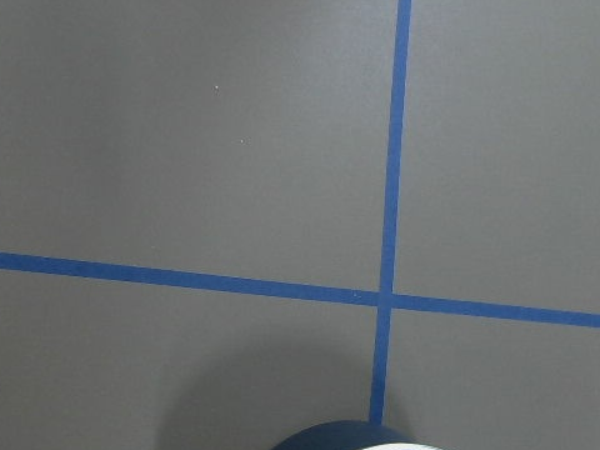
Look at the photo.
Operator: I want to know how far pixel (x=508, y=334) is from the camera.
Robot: I'd say 43.1 cm.
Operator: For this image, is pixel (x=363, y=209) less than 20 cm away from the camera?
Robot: no
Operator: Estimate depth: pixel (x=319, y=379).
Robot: That's 39.5 cm.
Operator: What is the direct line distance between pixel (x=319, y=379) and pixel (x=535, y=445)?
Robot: Around 17.3 cm, point to point.
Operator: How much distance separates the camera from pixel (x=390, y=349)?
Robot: About 40.9 cm from the camera.
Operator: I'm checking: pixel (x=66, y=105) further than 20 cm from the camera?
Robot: yes
